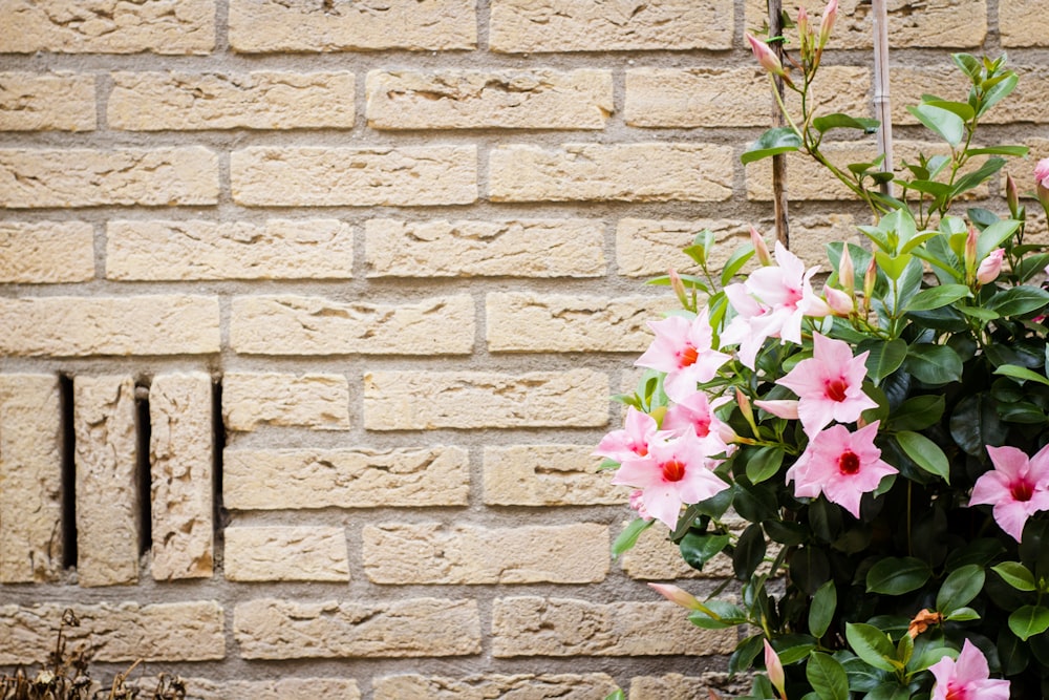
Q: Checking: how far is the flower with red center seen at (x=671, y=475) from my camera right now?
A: That's 78.2 centimeters.
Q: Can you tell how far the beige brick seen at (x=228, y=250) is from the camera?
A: Depth: 107.7 centimeters.
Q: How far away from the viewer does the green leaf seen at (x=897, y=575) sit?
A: About 79.4 centimeters.
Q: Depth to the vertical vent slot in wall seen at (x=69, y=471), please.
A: Roughly 108.6 centimeters.
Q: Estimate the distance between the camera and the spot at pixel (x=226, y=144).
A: The camera is 107.9 centimeters from the spot at pixel (x=226, y=144).
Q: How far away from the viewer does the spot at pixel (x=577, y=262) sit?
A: Depth: 108.1 centimeters.
